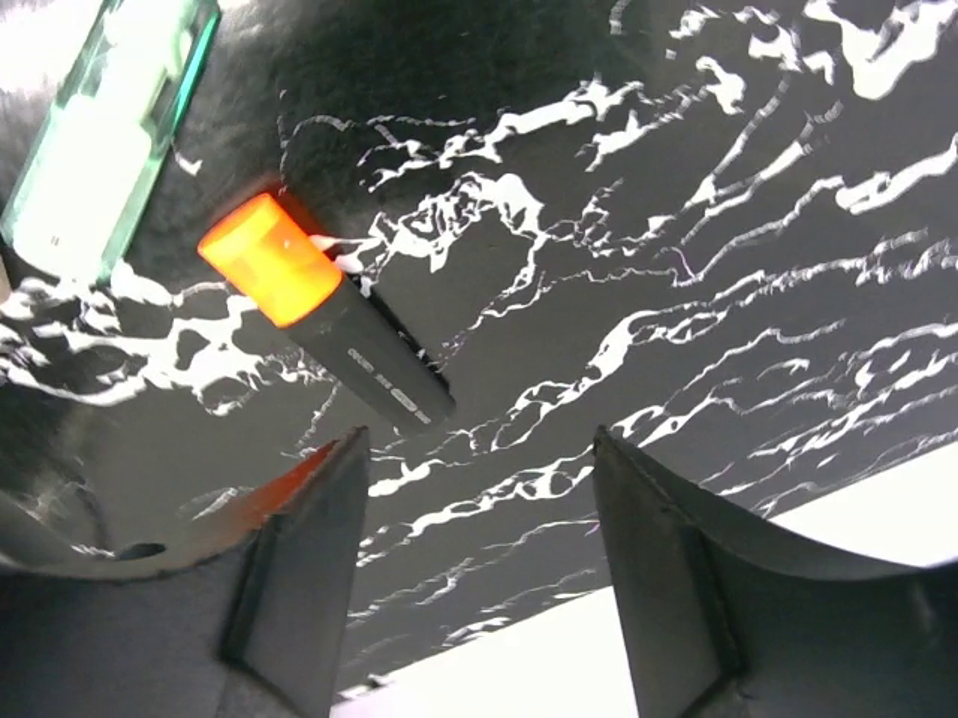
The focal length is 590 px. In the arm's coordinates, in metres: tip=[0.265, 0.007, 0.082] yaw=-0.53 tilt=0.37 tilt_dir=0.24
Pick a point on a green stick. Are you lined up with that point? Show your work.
Green stick: pixel (113, 135)
Going straight down, the gripper lands at: (422, 302)
Gap right in the image ≈ -0.076 m
Gap up in the image ≈ 0.066 m
Image right, in the arm's axes = (cos(yaw), sin(yaw)) = (cos(-0.53), sin(-0.53)) = (0.863, -0.506)
Image up, in the arm's axes = (-sin(yaw), cos(yaw)) = (0.506, 0.863)
Move = gap right × image right + gap up × image up = -0.076 × (0.863, -0.506) + 0.066 × (0.506, 0.863) = (-0.032, 0.095) m
Target = tip + move = (0.265, 0.007) + (-0.032, 0.095) = (0.233, 0.102) m
Distance to move = √((-0.032)² + 0.095²) = 0.100 m
Lined up (within 0.02 m)? 0.100 ≥ 0.02, so no
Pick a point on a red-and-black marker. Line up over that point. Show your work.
Red-and-black marker: pixel (337, 322)
Going straight down, the gripper lands at: (422, 302)
Gap right in the image ≈ -0.029 m
Gap up in the image ≈ 0.005 m (as if seen from straight overhead; perspective puts the point's pixel below the landing spot)
Image right, in the arm's axes = (cos(yaw), sin(yaw)) = (cos(-0.53), sin(-0.53)) = (0.863, -0.506)
Image up, in the arm's axes = (-sin(yaw), cos(yaw)) = (0.506, 0.863)
Move = gap right × image right + gap up × image up = -0.029 × (0.863, -0.506) + 0.005 × (0.506, 0.863) = (-0.022, 0.019) m
Target = tip + move = (0.265, 0.007) + (-0.022, 0.019) = (0.243, 0.026) m
Distance to move = √((-0.022)² + 0.019²) = 0.029 m
Already lined up (within 0.02 m)? 0.029 ≥ 0.02, so no
